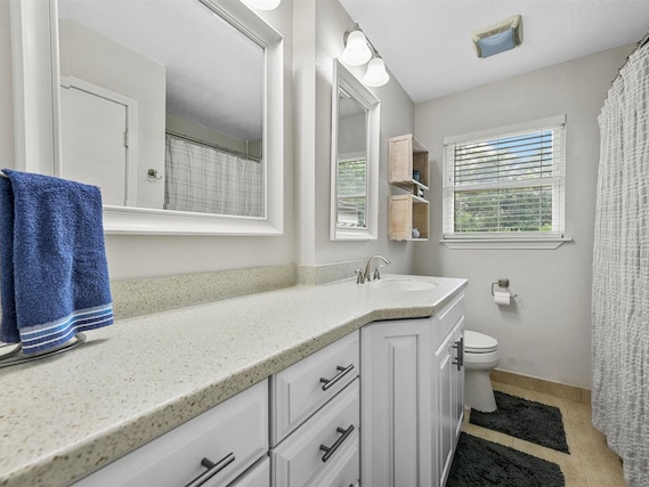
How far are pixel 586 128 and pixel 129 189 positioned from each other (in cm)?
265

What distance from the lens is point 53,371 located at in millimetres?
507

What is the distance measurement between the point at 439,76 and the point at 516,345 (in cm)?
213

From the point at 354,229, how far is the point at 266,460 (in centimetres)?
131

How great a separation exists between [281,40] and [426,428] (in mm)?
1668

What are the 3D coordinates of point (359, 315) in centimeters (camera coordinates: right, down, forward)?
(11, 21, 87)

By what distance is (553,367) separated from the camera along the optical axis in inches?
80.1

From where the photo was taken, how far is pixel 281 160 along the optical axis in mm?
1330

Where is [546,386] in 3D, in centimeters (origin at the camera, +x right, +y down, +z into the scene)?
(160, 102, 204)

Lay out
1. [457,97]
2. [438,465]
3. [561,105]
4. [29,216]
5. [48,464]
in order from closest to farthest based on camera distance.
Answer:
1. [48,464]
2. [29,216]
3. [438,465]
4. [561,105]
5. [457,97]

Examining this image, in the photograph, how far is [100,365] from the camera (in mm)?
526

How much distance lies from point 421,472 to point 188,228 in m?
1.16

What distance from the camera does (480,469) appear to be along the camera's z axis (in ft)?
4.49

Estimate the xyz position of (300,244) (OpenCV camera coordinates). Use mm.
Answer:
(-114, 5, 1441)

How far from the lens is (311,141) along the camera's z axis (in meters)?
1.40

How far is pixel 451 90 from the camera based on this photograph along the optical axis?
7.92ft

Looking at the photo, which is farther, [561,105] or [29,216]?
[561,105]

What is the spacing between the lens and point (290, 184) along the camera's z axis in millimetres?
1425

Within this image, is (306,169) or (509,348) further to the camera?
(509,348)

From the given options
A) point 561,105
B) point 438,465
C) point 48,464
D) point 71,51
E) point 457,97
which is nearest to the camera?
point 48,464

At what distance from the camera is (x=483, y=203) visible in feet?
7.73

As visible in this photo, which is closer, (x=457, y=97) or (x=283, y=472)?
(x=283, y=472)

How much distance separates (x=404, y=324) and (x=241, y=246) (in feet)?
2.23
